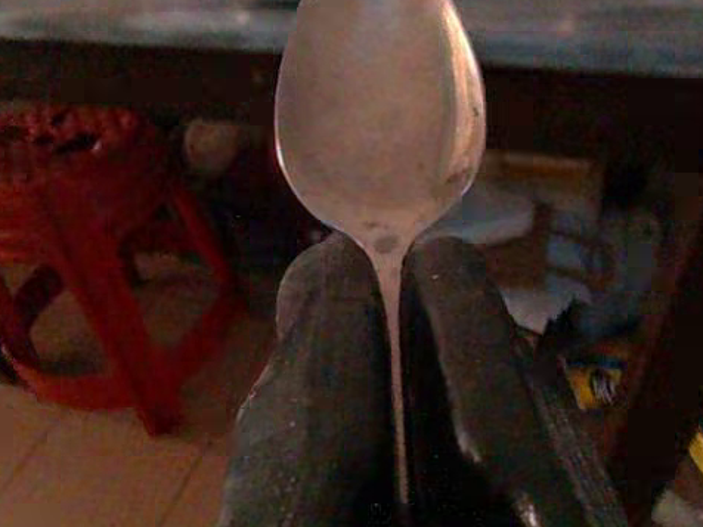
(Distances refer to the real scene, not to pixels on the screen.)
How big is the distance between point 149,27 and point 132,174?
1.351 ft

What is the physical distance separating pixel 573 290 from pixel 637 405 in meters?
0.35

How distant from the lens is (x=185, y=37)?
1.361 ft

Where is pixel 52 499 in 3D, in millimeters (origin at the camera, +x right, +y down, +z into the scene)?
(-450, 354, 899)

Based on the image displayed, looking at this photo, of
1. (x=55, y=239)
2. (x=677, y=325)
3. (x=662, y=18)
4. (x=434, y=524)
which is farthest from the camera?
(x=55, y=239)

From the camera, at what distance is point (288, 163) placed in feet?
0.39

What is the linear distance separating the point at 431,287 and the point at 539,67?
12.29 inches

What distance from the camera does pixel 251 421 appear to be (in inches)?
2.47

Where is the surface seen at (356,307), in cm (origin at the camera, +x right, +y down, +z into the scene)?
(0.1, 0.5, 7.4)

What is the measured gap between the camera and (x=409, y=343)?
80 mm

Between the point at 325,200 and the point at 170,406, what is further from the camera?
the point at 170,406

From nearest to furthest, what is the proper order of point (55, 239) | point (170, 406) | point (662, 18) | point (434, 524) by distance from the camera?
point (434, 524)
point (662, 18)
point (55, 239)
point (170, 406)

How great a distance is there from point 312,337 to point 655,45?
1.079ft

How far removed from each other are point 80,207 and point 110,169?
2.48 inches

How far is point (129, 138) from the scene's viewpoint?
80.2cm

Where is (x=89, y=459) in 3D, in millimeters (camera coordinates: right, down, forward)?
(-414, 309, 942)

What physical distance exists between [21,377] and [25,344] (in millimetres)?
52

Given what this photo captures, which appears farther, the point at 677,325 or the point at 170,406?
the point at 170,406

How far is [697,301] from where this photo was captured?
428 millimetres

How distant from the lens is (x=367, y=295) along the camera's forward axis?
7.7 centimetres

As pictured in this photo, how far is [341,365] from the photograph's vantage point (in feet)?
0.21

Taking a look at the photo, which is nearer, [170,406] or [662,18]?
[662,18]

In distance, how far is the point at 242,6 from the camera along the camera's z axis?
42.1cm
